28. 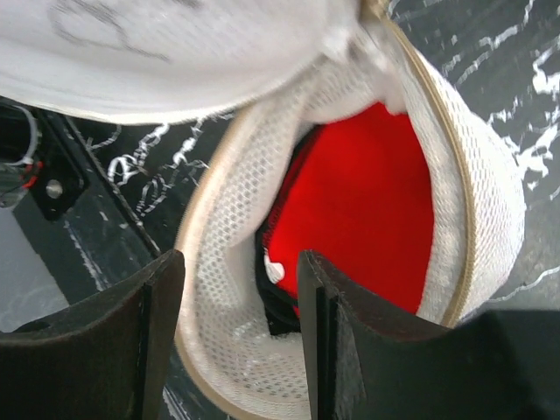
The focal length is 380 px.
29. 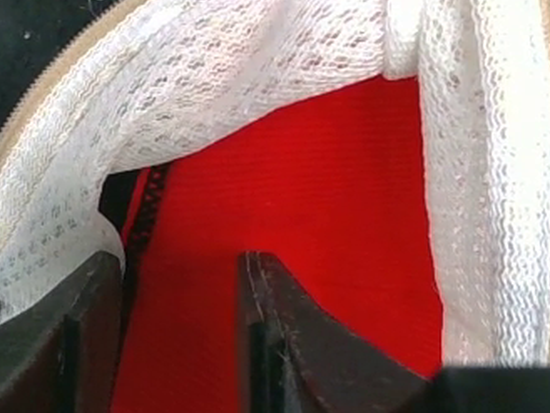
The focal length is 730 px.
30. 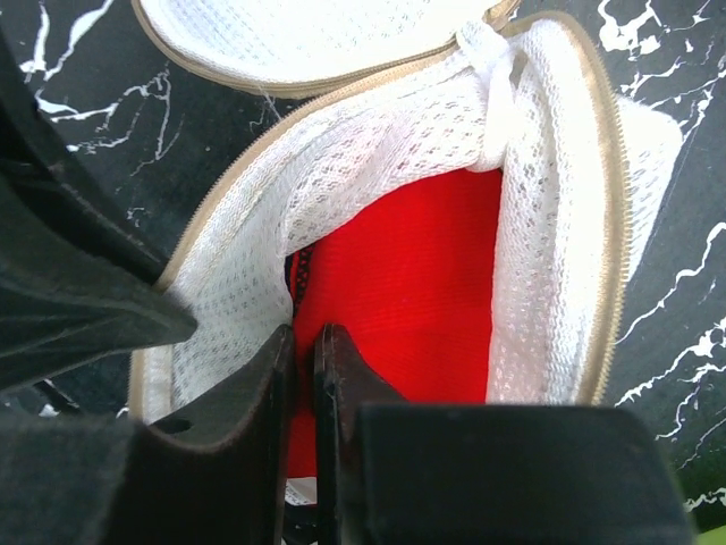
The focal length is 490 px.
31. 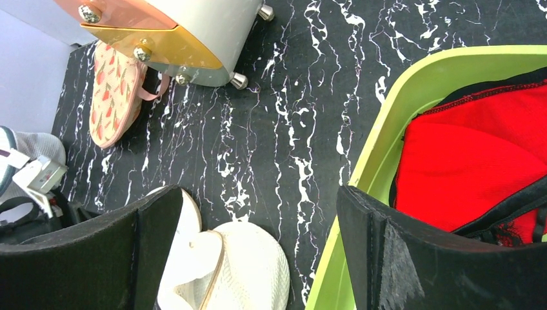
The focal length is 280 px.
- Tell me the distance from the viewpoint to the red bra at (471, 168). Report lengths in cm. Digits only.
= 25.6
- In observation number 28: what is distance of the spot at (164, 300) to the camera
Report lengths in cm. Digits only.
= 11.5
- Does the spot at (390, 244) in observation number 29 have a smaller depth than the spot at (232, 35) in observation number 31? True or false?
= True.
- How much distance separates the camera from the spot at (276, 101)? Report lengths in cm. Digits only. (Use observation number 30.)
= 22.6
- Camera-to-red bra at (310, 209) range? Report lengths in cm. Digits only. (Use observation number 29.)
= 15.3
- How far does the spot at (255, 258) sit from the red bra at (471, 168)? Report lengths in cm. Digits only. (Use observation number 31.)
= 24.8
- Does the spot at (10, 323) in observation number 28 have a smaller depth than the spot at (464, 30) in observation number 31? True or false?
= False.
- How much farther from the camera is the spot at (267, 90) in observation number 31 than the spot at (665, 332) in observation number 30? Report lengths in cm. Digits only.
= 20.6
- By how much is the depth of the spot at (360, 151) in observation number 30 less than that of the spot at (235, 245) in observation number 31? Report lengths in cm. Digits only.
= 21.7
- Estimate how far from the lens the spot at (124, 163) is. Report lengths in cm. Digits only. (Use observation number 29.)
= 14.8
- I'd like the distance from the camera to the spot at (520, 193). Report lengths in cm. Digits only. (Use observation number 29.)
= 10.1
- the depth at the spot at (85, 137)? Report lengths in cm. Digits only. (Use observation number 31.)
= 64.5
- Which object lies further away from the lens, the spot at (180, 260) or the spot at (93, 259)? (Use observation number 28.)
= spot at (93, 259)
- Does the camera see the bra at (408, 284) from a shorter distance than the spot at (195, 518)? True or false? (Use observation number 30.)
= False.
